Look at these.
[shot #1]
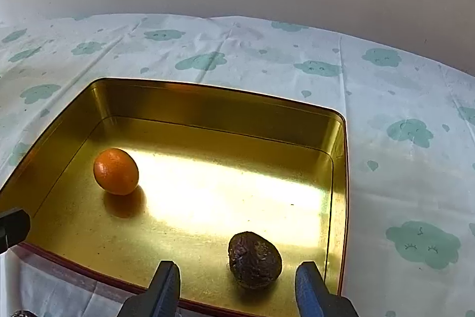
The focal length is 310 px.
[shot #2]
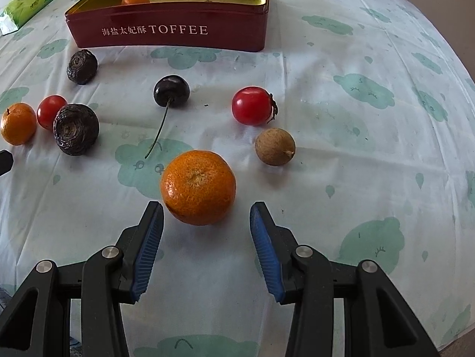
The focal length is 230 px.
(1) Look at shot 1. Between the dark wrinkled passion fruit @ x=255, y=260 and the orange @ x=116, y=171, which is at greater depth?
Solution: The orange
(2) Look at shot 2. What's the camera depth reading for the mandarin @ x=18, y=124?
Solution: 155 mm
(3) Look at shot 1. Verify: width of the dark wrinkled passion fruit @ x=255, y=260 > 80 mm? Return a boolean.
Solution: False
